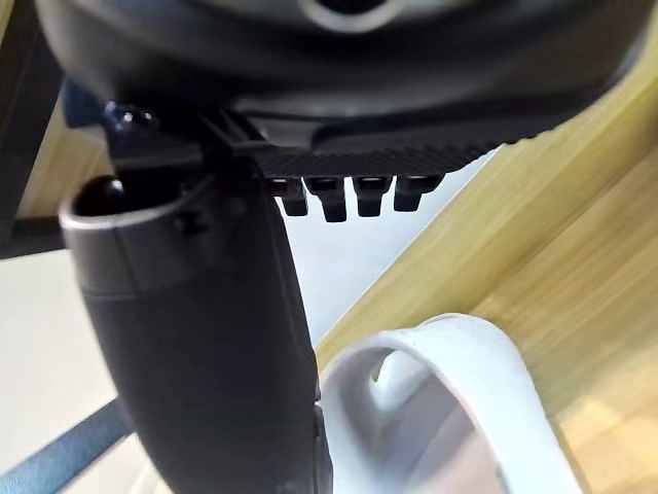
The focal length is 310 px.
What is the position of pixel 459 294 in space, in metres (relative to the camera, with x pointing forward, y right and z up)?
(0.202, 0.081, -0.027)

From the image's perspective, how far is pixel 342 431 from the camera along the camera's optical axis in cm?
18.2

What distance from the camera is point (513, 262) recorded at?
19.0 centimetres

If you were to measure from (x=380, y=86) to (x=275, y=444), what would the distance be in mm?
73

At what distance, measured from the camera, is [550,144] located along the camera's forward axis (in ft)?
0.568

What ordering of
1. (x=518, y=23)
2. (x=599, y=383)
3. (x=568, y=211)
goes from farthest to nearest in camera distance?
(x=568, y=211) → (x=599, y=383) → (x=518, y=23)

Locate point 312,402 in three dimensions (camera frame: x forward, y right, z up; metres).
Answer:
(0.076, -0.006, -0.037)

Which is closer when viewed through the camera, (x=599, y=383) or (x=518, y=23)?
(x=518, y=23)

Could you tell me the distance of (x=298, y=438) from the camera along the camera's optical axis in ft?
0.234

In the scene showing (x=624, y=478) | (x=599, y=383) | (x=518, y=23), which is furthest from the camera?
(x=599, y=383)

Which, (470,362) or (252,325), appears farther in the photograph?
(470,362)

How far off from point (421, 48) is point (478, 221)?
0.165m

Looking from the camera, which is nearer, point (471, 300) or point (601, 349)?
point (601, 349)

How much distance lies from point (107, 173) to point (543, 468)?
0.403m

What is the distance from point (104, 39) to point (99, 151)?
0.321 m

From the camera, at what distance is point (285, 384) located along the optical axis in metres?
0.066

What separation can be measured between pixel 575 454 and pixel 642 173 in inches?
5.85

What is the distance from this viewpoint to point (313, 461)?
0.253 feet

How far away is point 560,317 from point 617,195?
7.7 cm

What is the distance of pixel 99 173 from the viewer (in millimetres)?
305

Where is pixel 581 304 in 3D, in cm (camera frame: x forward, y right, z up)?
(15.5, 12.4, -2.5)

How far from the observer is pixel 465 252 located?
196 mm

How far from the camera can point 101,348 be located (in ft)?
0.186
